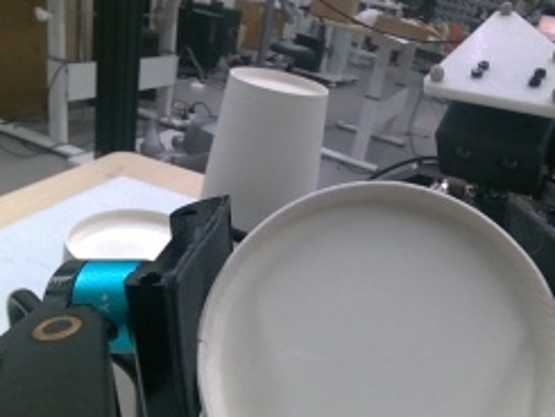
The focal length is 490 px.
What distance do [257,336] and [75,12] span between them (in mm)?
2334

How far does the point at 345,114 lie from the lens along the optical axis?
356.9 cm

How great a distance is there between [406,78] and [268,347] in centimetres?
321.2

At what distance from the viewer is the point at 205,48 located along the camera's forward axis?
3645 mm

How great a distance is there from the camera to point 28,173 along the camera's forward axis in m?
1.97

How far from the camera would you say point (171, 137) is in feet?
8.07

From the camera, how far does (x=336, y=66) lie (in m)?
4.10

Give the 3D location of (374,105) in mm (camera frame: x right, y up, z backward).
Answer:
(543, 569, -2704)

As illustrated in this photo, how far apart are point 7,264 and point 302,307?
39.6cm

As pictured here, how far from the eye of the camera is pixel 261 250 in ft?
0.29

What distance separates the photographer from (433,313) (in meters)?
0.08

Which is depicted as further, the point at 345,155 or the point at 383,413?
the point at 345,155

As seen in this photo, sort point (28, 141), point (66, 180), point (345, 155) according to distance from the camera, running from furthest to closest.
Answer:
point (345, 155), point (28, 141), point (66, 180)

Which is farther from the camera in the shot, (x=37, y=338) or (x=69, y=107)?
(x=69, y=107)

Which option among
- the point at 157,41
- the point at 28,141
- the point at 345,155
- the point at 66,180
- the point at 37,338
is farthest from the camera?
the point at 345,155

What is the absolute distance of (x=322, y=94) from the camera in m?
0.26

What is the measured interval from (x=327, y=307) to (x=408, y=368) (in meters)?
0.02

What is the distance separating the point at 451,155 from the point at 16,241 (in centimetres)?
38.8

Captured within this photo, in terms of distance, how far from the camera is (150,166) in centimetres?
68.3

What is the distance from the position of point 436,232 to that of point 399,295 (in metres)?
0.01

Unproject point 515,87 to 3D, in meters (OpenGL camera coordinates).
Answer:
(0.086, 0.044, -0.173)

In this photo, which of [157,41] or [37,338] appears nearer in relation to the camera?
[37,338]

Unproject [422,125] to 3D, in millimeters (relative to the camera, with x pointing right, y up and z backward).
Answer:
(1104, 627, -3669)
